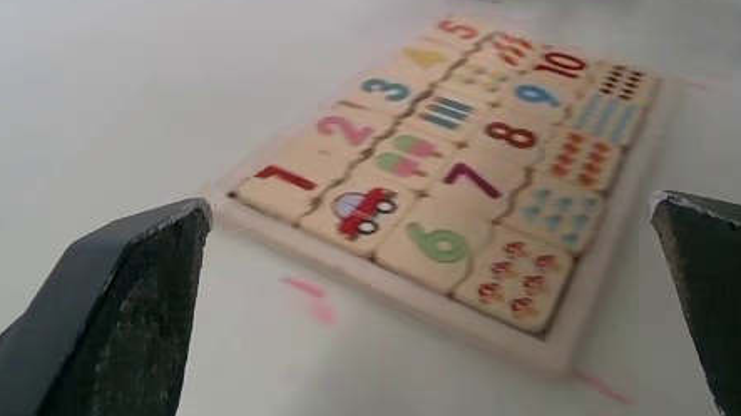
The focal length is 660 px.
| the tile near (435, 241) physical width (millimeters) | 27 |
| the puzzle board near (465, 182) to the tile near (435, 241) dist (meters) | 0.034 |
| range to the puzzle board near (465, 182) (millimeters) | 242 |
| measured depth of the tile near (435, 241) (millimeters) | 216 |
